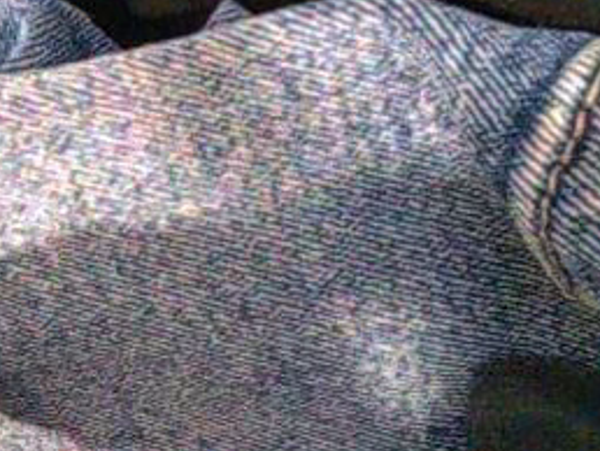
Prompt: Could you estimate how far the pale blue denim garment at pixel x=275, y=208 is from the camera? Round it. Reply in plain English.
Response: Somewhere near 4 inches.

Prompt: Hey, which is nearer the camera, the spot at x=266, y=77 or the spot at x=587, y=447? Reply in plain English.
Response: The spot at x=587, y=447 is closest.

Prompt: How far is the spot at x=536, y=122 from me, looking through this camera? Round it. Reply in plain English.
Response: It's 4 inches away.

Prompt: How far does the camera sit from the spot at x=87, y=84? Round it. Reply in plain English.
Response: 4 inches from the camera.

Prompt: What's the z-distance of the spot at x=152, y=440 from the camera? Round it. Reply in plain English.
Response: It's about 4 inches away.

